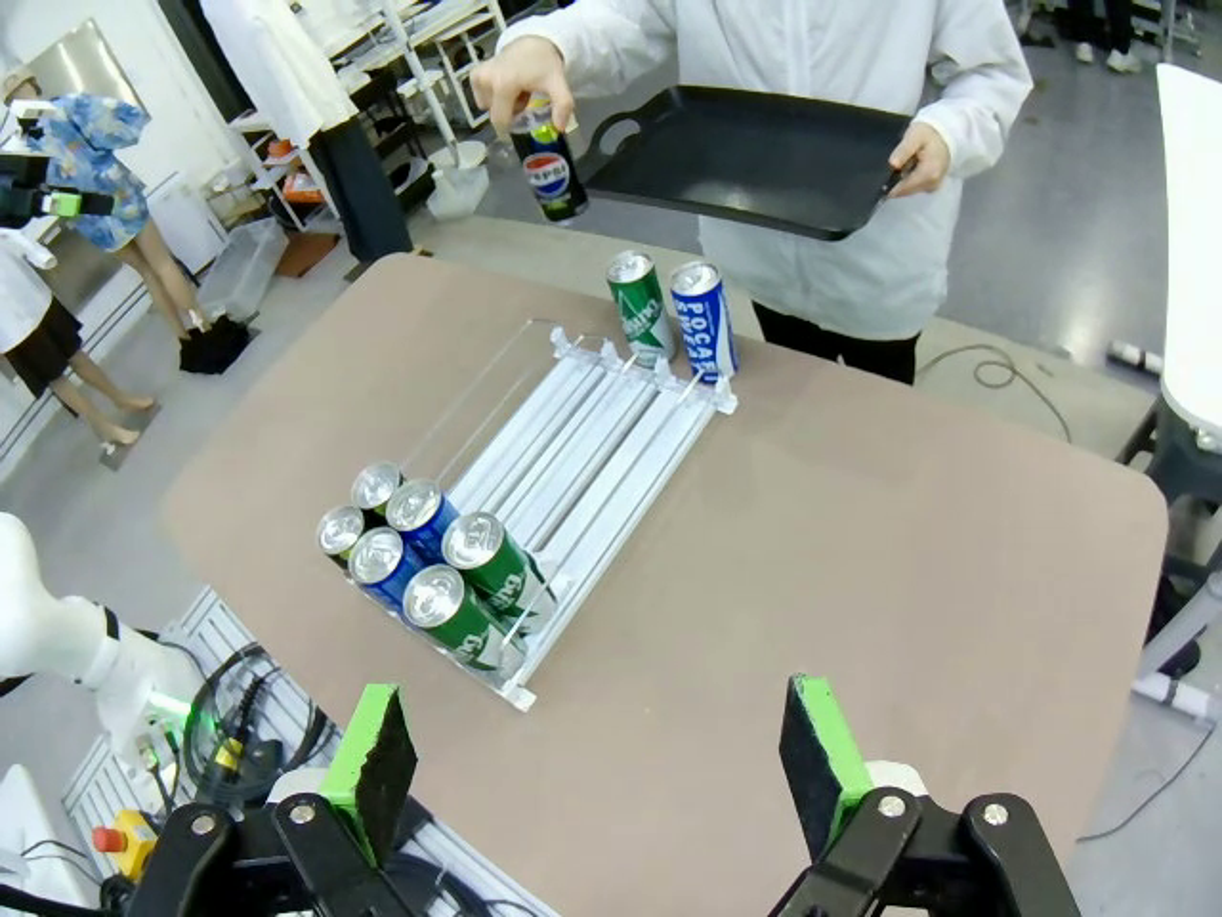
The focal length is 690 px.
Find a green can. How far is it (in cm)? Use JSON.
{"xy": [478, 545], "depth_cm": 52.2}
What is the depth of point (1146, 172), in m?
2.03
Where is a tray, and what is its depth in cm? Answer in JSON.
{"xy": [787, 163], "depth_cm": 63.0}
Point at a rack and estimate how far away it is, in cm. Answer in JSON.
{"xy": [566, 438], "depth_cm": 74.5}
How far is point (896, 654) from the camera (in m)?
0.52
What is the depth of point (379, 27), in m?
2.59
